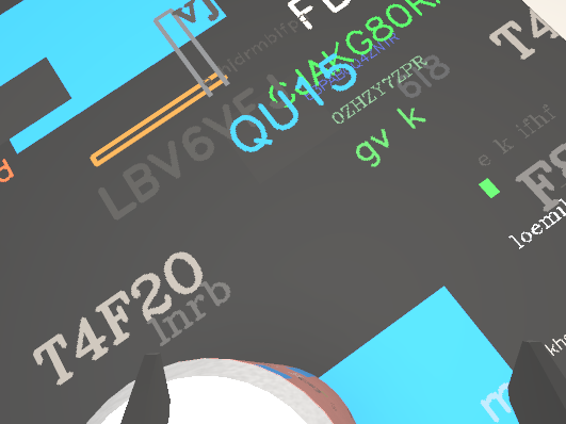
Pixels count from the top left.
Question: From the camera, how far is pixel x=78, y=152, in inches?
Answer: 10.7 in

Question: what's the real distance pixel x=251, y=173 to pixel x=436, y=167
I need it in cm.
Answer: 8.8 cm

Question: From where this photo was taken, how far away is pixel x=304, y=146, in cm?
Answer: 25.7 cm

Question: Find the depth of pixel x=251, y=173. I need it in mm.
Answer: 256 mm

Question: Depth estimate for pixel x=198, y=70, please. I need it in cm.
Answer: 27.7 cm

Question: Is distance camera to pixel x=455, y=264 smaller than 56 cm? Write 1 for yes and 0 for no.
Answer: 1

